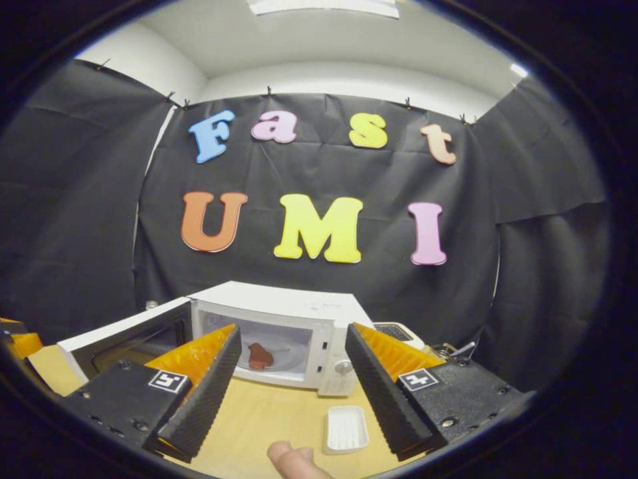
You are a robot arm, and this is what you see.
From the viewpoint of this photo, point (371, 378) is 8.8 cm away.
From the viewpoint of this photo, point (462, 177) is 91.3 cm away.
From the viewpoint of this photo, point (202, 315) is 42.4 cm away.
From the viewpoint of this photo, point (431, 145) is 95.7 cm away.
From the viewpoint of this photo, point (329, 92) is 103.0 cm away.
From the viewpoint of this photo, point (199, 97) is 101.7 cm away.
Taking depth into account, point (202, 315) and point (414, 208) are 94.8 cm apart.
